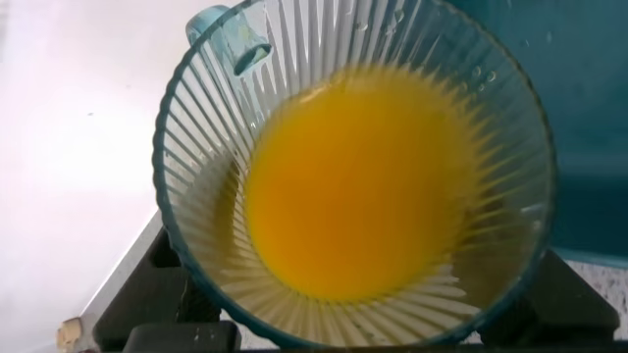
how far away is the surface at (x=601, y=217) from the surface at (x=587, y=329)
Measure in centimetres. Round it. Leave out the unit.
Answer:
14
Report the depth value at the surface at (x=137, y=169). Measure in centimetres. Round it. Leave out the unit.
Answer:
44
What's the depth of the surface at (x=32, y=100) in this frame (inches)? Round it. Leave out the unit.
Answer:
12
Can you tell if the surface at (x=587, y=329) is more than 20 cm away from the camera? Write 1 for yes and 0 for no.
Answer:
0
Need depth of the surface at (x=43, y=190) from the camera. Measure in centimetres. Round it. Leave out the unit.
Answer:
40
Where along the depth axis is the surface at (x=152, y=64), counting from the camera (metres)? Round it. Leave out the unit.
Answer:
0.31
